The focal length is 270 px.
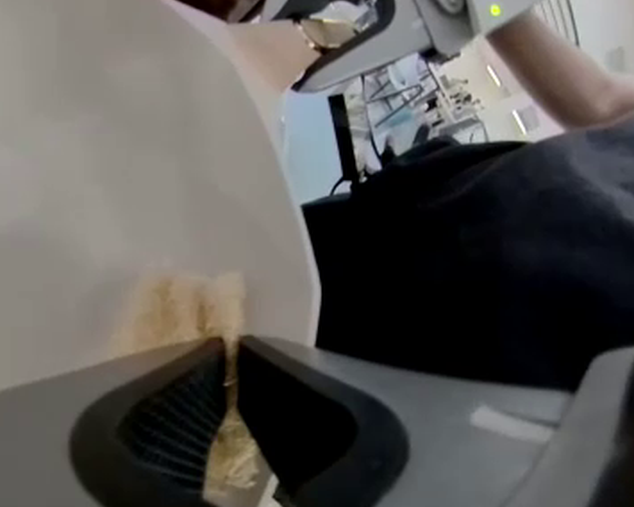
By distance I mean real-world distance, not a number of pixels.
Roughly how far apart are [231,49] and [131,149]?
0.270 feet

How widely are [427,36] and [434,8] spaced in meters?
0.02

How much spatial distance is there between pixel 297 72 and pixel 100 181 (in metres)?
0.14

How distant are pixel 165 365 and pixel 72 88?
0.533 feet

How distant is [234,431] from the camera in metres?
0.11

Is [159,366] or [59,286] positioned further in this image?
[59,286]

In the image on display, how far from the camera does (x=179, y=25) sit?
0.318 feet

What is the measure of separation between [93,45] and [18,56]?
48 millimetres

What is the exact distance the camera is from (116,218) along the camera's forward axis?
0.12 m

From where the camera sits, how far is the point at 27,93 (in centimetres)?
7.6

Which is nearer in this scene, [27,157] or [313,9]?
[27,157]

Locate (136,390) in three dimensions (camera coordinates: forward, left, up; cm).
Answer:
(5.8, 4.4, -3.9)

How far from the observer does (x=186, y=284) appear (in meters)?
0.11

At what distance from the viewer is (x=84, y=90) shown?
0.10 meters

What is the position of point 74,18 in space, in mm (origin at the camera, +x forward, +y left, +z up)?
(71, 122, 129)

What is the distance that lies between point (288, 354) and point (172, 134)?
13.2 cm

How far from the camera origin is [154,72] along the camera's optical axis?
11.0cm

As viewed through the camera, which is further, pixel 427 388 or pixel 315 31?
pixel 315 31

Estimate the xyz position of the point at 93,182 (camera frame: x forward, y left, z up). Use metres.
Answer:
(0.113, 0.124, 0.038)

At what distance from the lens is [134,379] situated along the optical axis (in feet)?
0.20

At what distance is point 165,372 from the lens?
0.235 ft
